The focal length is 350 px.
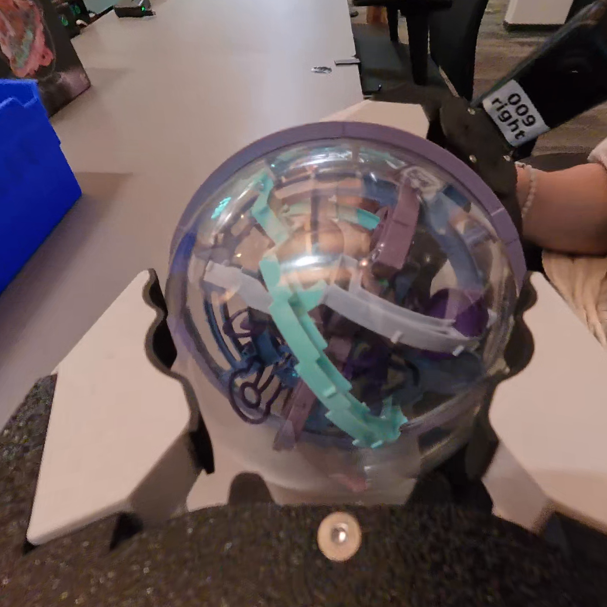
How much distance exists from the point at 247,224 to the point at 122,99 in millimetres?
565

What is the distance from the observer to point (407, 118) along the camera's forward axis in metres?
0.192

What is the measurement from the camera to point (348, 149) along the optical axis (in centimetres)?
12.0

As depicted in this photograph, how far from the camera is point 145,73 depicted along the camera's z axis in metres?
0.614

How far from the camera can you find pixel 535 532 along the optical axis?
58 mm

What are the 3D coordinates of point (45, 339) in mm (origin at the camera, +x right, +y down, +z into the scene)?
(-184, 25, 280)

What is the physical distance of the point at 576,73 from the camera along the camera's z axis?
16.9 cm

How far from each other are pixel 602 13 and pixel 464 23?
3.439 ft

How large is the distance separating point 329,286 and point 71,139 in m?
0.510

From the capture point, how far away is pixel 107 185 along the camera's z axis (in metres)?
0.404

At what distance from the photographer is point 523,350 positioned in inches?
3.42

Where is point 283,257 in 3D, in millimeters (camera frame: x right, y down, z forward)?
(-5, -15, 111)

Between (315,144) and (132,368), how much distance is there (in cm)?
9.0

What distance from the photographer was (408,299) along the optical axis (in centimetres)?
11.0

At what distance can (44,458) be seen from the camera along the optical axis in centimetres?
7.0

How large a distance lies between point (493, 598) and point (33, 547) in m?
0.066

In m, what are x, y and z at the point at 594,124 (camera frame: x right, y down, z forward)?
(1.824, -1.126, 1.965)
